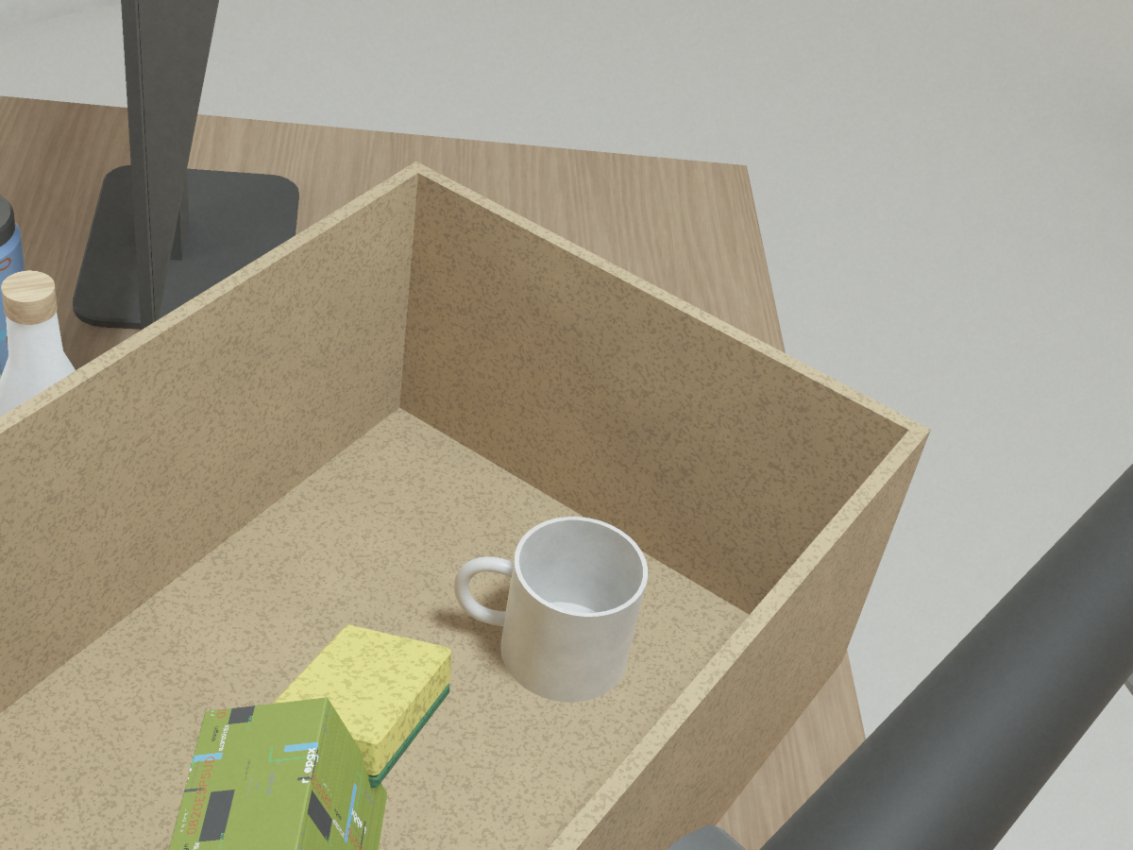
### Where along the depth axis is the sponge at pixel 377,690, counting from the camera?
It's about 32.0 inches away.

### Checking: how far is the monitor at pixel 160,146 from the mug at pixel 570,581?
The distance is about 15.8 inches.

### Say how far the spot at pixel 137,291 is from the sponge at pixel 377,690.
Roughly 23.6 inches in a straight line.

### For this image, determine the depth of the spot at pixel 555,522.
Estimated at 41.7 inches.

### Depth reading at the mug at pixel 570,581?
Approximately 43.4 inches.

